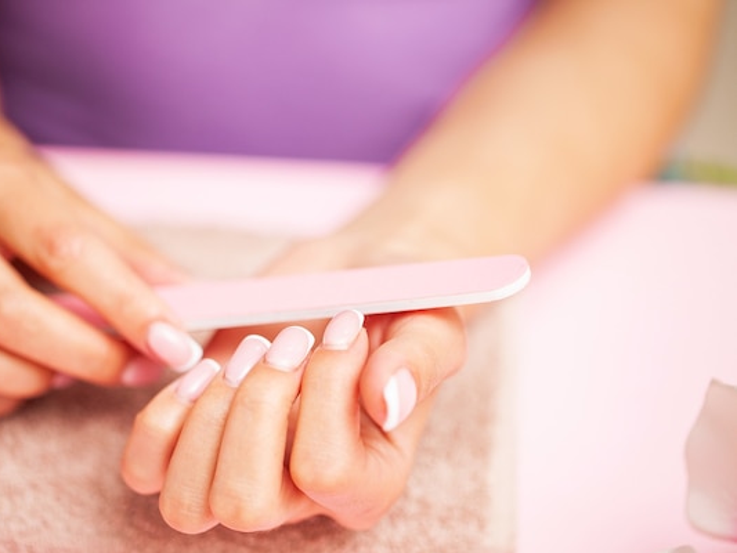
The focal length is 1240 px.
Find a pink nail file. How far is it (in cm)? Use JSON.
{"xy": [336, 292], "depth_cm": 36.8}
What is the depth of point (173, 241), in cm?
52.0
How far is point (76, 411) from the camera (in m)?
0.418
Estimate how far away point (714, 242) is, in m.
0.517
